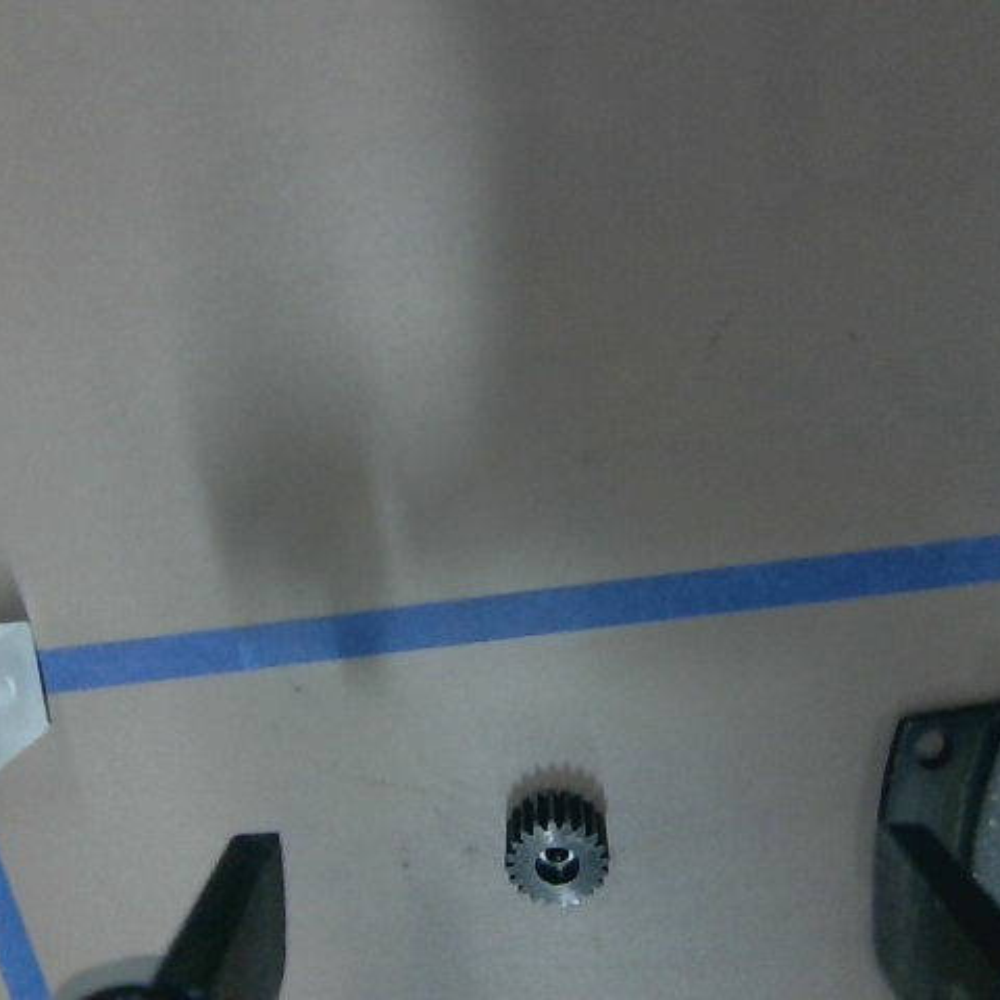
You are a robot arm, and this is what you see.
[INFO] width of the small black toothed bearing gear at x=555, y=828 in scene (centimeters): 2.0
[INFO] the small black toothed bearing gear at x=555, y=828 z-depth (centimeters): 19.8
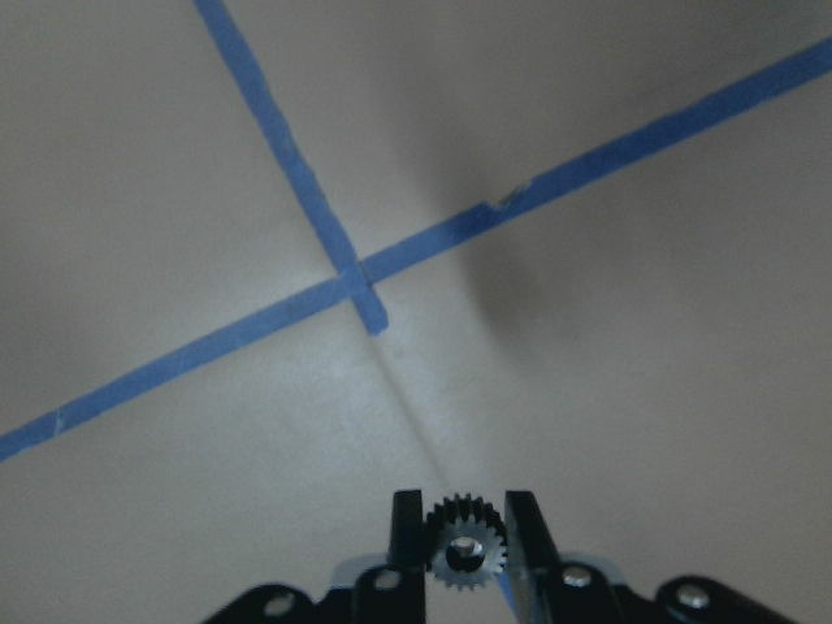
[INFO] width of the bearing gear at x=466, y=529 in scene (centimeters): 1.7
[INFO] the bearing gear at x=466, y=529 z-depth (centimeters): 13.8
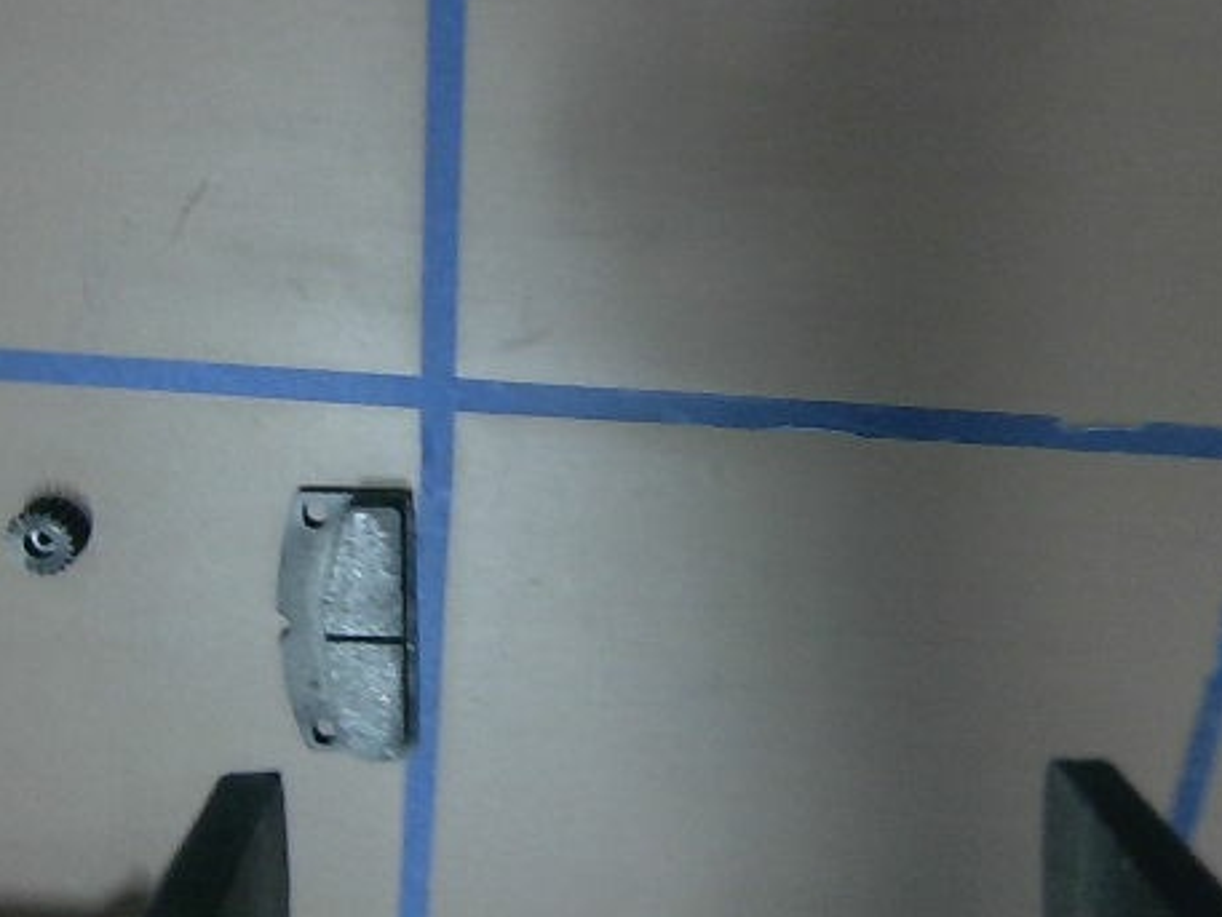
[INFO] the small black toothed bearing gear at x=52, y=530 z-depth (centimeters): 36.1
